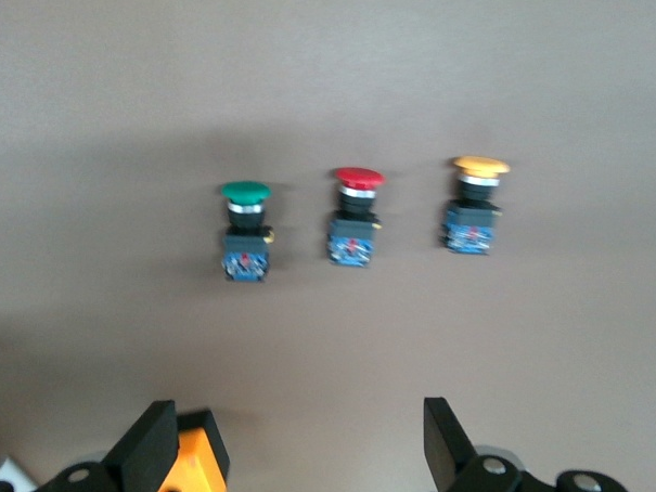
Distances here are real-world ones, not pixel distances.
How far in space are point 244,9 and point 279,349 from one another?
28.9 cm

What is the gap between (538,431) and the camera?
1.494ft

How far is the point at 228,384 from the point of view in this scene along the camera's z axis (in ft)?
1.343

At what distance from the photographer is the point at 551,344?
419 millimetres

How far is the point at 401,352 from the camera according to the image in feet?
1.348

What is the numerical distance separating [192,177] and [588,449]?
1.684ft

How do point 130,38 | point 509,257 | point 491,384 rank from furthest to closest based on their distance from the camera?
point 491,384, point 509,257, point 130,38

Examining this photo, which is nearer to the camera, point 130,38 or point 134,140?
point 130,38

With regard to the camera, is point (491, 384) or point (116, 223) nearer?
point (116, 223)

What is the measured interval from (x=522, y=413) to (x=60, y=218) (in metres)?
0.488

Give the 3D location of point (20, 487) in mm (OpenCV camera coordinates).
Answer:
(-308, 241, 412)

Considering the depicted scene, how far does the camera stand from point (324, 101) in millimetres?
332

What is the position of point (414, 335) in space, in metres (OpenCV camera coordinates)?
(0.084, 0.087, 0.406)

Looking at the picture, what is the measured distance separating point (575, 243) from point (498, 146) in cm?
12.2

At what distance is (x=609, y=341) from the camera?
0.423m

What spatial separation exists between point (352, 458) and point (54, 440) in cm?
30.7

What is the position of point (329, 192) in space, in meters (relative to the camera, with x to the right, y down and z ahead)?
(0.001, -0.045, 0.356)

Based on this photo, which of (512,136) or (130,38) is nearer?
(130,38)

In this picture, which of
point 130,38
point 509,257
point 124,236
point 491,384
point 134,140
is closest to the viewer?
point 130,38

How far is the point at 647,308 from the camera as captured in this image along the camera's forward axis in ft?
1.356

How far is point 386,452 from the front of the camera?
450mm

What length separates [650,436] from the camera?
0.468 m

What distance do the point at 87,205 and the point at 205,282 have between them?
0.378 ft
